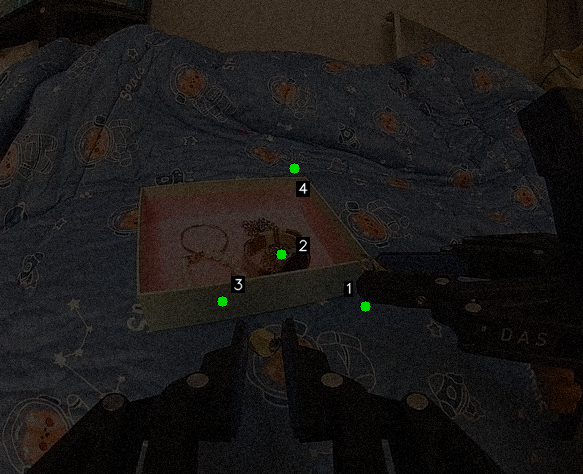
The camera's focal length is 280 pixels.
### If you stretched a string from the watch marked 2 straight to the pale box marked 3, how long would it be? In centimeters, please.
~8.4 centimeters

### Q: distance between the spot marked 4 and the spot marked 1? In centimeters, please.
~30.3 centimeters

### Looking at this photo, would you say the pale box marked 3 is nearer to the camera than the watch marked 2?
yes

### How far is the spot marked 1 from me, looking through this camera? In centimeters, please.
~26.1 centimeters

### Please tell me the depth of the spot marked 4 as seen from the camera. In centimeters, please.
~48.8 centimeters

